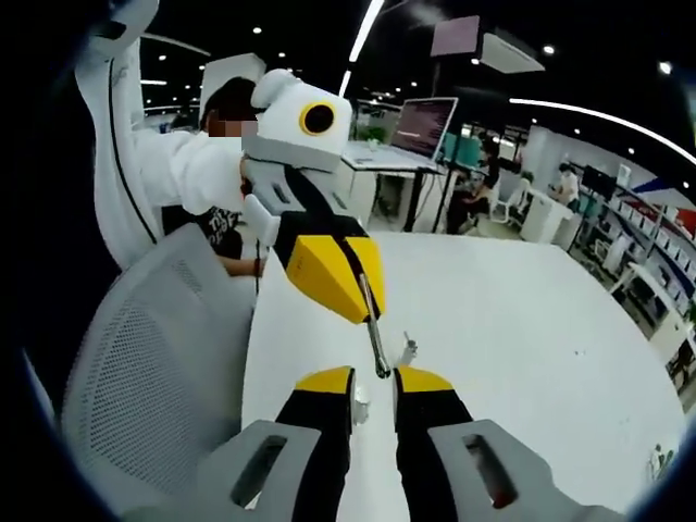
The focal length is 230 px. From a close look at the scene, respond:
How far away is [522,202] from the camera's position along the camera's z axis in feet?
9.05

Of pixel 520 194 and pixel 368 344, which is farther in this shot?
pixel 520 194

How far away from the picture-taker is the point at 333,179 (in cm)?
17.8

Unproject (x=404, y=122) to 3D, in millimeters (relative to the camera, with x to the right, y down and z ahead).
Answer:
(169, -577, 782)

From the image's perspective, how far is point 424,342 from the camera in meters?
0.32

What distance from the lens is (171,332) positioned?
0.18 m

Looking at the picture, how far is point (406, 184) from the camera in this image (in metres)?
2.35

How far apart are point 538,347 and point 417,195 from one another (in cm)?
72.7

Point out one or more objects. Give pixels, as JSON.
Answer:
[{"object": "thin cotter pin", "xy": [373, 320]}, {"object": "grey mesh chair", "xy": [152, 336]}]

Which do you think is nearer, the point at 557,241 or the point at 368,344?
the point at 368,344

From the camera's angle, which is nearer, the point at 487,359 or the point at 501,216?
the point at 487,359

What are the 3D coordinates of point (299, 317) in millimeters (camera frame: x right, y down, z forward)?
(-94, 76, 335)

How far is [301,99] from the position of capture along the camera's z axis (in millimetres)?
122

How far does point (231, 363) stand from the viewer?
9.86 inches

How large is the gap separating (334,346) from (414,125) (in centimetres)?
77.8

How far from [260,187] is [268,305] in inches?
10.35

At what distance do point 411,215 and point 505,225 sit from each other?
2.93 meters

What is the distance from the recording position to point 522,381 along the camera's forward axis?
0.851ft
